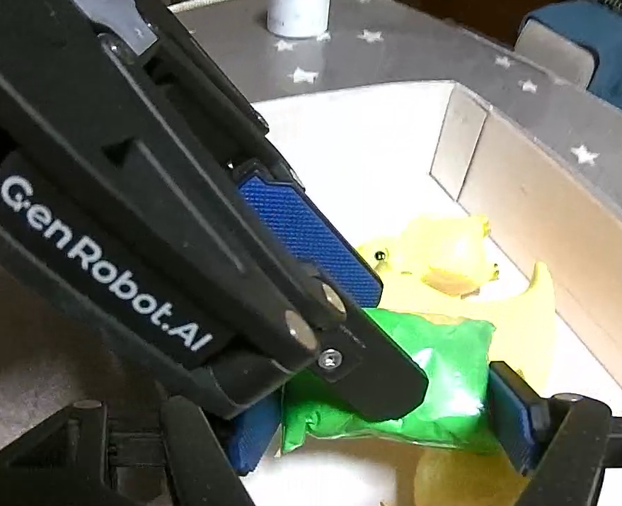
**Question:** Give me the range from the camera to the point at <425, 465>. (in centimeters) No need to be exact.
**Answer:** 16 cm

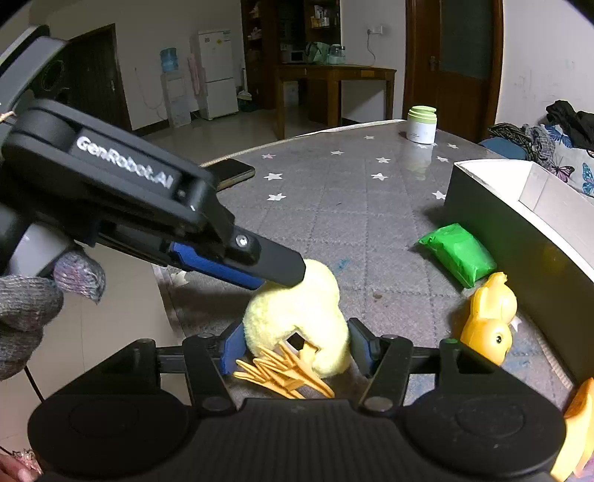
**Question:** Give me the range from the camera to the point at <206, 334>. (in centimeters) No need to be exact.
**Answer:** 11 cm

